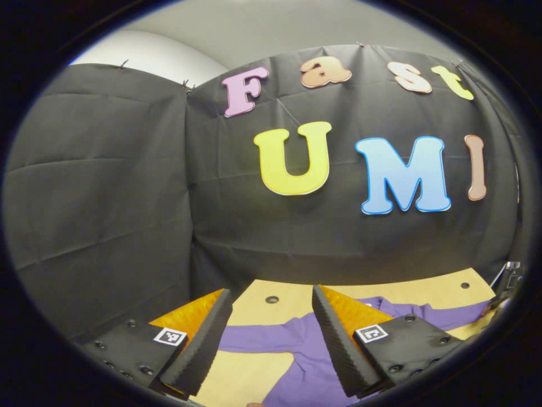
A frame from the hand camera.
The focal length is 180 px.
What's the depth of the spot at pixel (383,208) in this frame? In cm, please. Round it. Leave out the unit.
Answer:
60
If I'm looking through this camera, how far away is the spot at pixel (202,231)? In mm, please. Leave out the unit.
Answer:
1000
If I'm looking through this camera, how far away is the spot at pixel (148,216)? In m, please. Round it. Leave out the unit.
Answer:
0.79
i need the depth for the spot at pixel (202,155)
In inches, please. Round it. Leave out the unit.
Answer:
38
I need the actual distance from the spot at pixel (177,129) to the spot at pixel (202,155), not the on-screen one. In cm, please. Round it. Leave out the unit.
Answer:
34
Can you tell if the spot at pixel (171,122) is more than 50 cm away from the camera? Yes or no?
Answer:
yes
